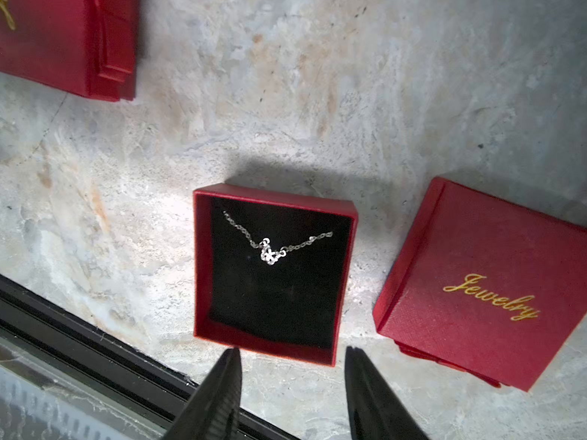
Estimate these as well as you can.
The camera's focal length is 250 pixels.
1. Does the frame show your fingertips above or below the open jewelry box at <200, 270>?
below
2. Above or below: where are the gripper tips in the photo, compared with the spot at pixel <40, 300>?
below
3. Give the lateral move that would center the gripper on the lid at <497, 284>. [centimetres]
right: 10.1 cm
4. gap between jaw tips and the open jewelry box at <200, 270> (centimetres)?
7.8 cm
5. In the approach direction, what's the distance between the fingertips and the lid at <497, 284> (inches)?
1.4 in
